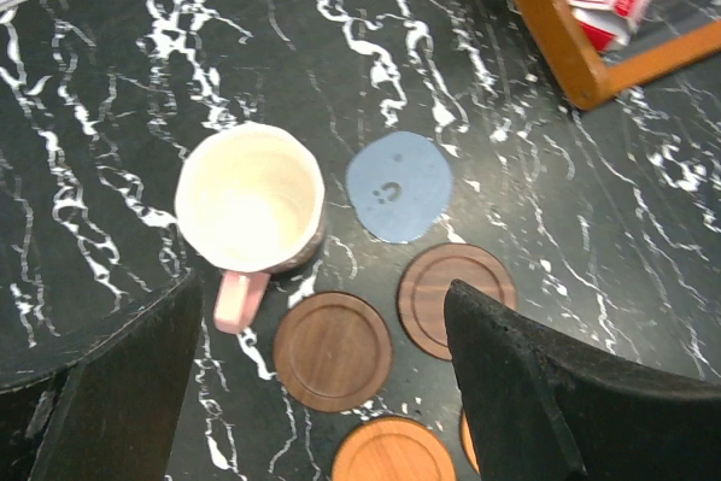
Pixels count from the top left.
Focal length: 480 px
Query: how far r the fingers from the blue coaster at pixel (398,179)
Measure in m. Tell me briefly.
Result: It's 0.241 meters.
Query: Does the TCP fall short of the orange coaster at pixel (392,469) after 0.02 meters along its heading?
Result: no
Query: Is the pale pink cup at pixel (251,186) less than 0.1 meters from the gripper's fingertips?
Result: no
Query: Please report the left/right offset of the orange coaster at pixel (392,469) from the gripper. Measure in m. Tell me briefly.
Result: 0.050 meters to the right, roughly.
